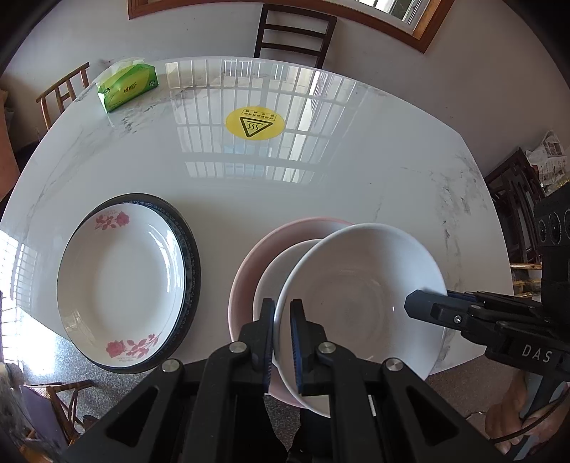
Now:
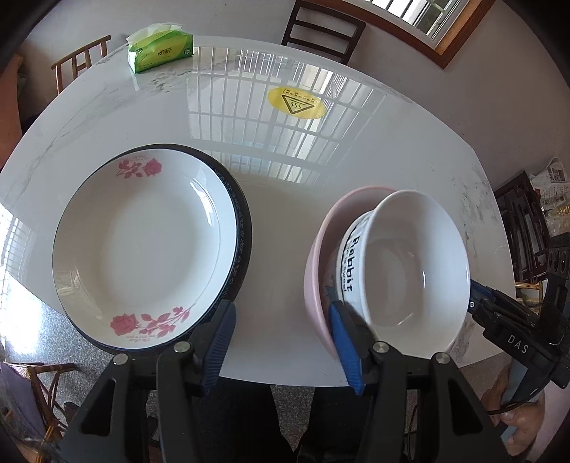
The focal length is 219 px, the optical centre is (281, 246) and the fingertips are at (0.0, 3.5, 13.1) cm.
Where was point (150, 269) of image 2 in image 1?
[130, 304]
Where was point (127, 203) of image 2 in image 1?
[108, 250]
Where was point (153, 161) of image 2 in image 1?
[122, 214]
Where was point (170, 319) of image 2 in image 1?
[146, 343]
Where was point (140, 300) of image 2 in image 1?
[126, 329]
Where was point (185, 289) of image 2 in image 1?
[155, 319]
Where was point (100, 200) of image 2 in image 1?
[87, 251]
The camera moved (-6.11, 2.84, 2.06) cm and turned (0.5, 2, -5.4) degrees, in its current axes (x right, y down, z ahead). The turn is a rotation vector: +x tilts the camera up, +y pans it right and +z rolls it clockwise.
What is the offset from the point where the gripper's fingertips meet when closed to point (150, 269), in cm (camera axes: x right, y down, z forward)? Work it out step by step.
In image 1: (130, 304)
Lens distortion: too large to triangulate
Depth by eye ~ 15.6 cm
Right of the camera ~ -10.7 cm
Down from the camera ~ 1.9 cm
Offset = (right, down, depth) - fingertips = (-10.7, 1.9, 15.6) - (0.0, 3.5, 13.1) = (-10.7, -1.6, 2.5) cm
Between the fingers? no
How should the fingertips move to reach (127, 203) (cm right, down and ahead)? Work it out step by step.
In image 1: (108, 250)
Lens distortion: too large to triangulate
Depth by eye ~ 16.6 cm
Right of the camera ~ -14.4 cm
Down from the camera ~ -4.1 cm
Offset = (right, down, depth) - fingertips = (-14.4, -4.1, 16.6) - (0.0, 3.5, 13.1) = (-14.4, -7.6, 3.5) cm
Between the fingers? no
